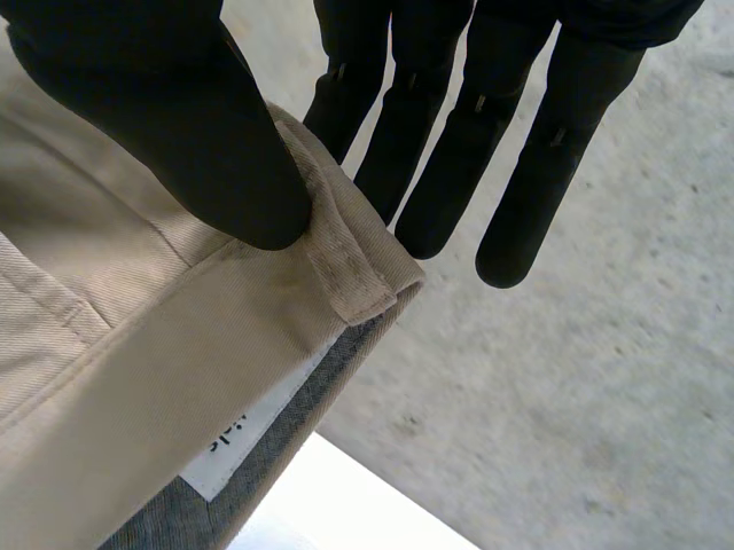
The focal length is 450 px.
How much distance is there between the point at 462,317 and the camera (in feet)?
1.699

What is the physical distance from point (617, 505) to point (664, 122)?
398mm

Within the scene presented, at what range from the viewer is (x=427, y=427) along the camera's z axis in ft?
1.719

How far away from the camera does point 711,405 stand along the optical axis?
1.440ft

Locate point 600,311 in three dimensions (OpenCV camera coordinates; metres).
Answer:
(0.250, 0.042, 0.473)

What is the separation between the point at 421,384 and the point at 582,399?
172mm

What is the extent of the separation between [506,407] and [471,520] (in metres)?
0.135

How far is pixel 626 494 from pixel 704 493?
0.068 meters

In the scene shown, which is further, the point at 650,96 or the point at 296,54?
the point at 296,54

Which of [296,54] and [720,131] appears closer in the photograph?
[720,131]

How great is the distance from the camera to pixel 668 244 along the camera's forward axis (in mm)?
455

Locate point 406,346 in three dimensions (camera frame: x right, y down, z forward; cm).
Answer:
(5.2, 8.9, 53.6)

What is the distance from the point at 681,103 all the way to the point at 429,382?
393 mm

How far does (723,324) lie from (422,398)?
1.023ft

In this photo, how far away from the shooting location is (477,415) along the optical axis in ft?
1.668

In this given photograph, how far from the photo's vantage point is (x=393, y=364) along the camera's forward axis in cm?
53.9

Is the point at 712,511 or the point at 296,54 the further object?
the point at 296,54

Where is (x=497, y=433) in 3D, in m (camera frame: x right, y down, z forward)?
(0.149, 0.181, 0.501)

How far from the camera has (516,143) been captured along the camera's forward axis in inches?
19.83

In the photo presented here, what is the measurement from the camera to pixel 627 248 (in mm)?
467

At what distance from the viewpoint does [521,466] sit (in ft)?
1.614
